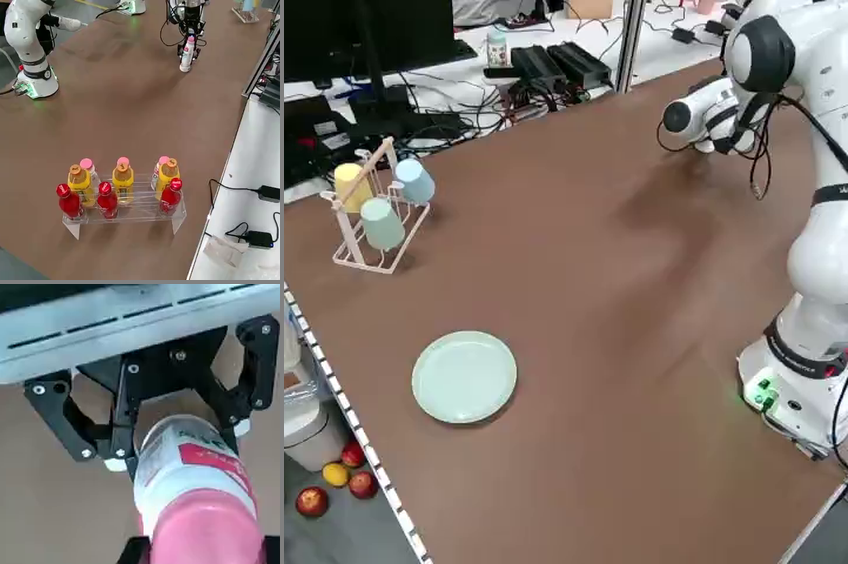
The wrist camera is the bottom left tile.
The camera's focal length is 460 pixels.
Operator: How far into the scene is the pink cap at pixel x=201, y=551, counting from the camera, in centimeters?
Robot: approx. 14.6 centimeters
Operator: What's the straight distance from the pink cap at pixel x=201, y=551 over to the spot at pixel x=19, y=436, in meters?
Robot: approx. 0.235 meters
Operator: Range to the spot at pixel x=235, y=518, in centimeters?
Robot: approx. 14.5 centimeters
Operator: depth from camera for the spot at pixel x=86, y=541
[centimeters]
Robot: approx. 36.0 centimeters
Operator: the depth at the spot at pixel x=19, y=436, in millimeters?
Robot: approx. 355 millimeters
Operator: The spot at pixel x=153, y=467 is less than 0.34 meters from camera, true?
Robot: yes
